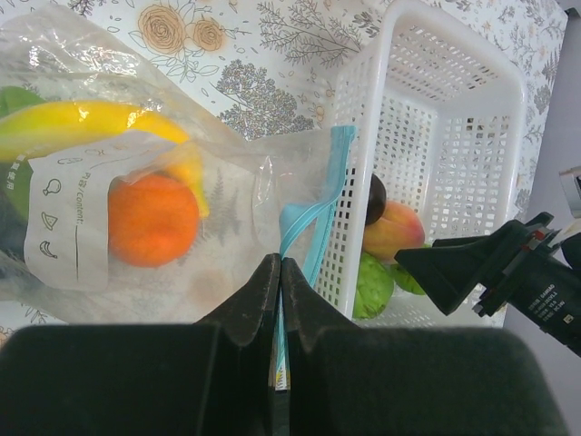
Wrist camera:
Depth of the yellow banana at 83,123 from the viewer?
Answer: I'd estimate 0.241 m.
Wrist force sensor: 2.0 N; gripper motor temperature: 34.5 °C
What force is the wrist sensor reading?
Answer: The wrist force sensor is reading 2.0 N.
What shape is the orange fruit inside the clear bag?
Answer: The orange fruit is round.
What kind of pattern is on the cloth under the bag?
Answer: The cloth has a printed pattern of flowers and leaves.
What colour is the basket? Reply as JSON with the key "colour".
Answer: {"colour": "white"}
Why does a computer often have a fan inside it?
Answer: A fan moves air through the computer to keep its parts from overheating.
